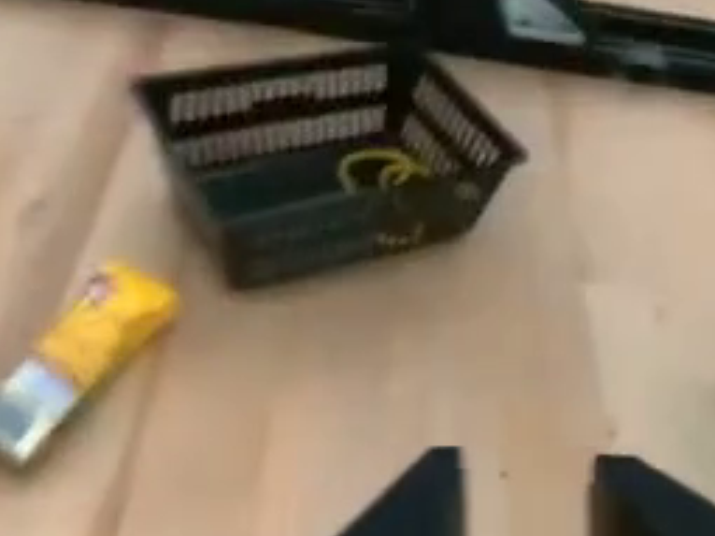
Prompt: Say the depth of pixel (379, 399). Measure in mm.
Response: 369 mm

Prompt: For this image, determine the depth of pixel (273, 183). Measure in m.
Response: 0.462 m

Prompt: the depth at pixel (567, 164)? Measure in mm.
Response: 513 mm

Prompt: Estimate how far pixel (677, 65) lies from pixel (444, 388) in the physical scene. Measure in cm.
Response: 32.5 cm

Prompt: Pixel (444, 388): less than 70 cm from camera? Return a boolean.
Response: True

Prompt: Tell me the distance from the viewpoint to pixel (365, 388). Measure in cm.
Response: 37.2 cm

